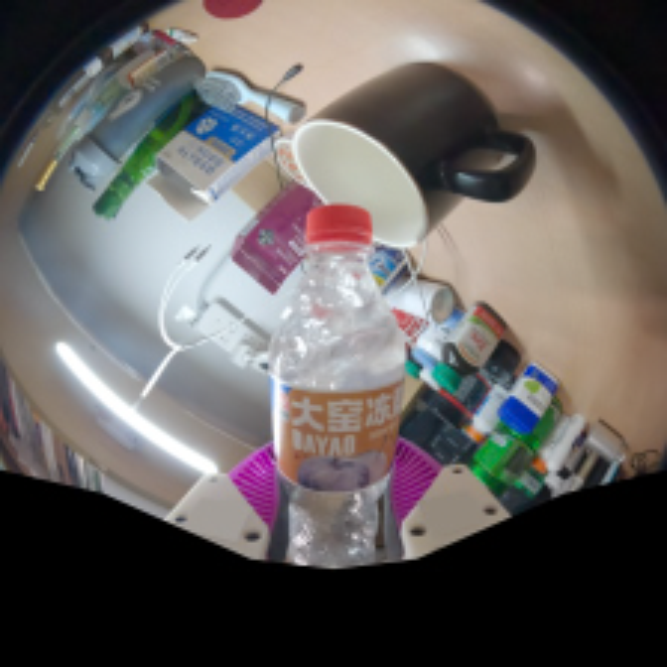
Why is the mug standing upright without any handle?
The mug does have a handle, and it appears tipped sideways in this view.

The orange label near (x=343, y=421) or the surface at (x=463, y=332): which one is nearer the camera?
The orange label near (x=343, y=421).

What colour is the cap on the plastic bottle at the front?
The bottle's cap is red.

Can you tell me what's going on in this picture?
A gripper with purple ribbed pads is around a clear plastic bottle, with a dark mug, boxes, cables and other clutter on the surface behind it.

